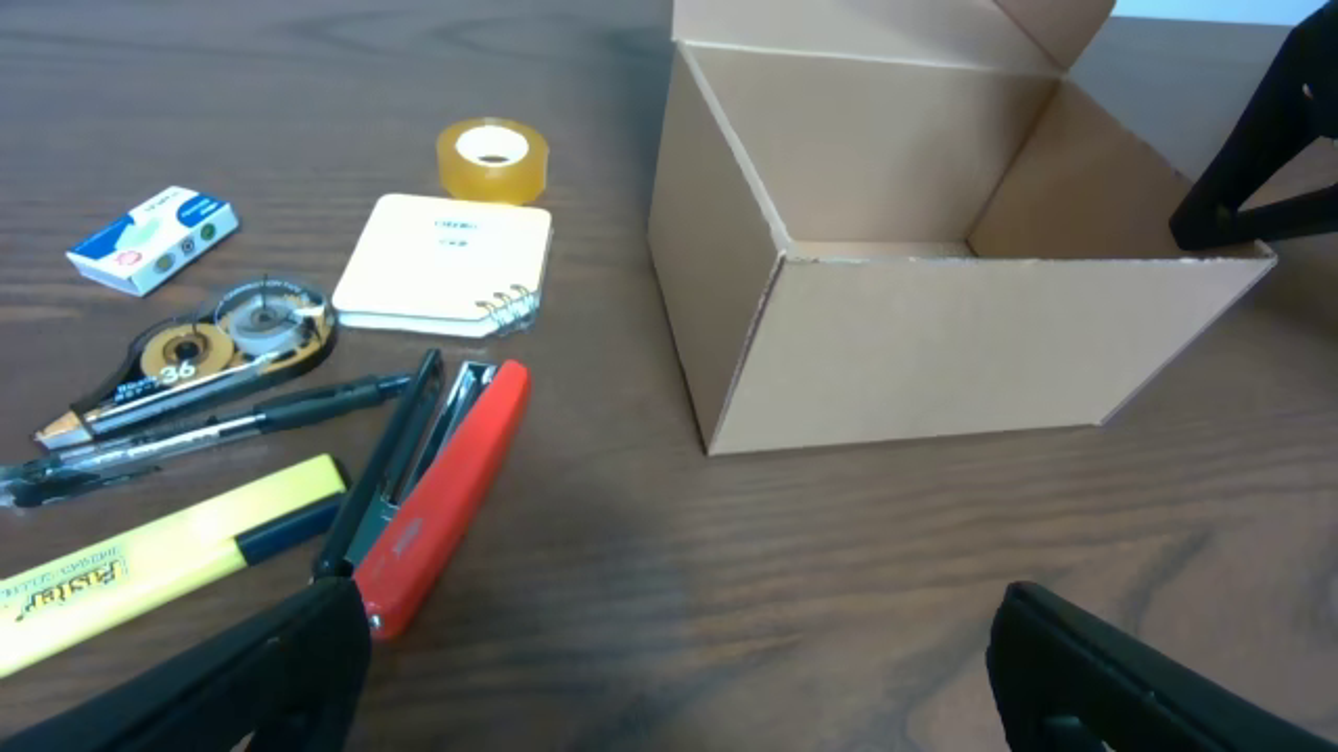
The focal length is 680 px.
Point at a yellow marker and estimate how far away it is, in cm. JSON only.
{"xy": [76, 596], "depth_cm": 18.5}
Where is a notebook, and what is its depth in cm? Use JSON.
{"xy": [444, 274], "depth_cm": 28.7}
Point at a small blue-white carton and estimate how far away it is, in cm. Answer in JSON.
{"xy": [136, 251], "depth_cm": 26.6}
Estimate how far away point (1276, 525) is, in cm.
28.9
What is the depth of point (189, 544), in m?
0.198
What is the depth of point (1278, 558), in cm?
27.7
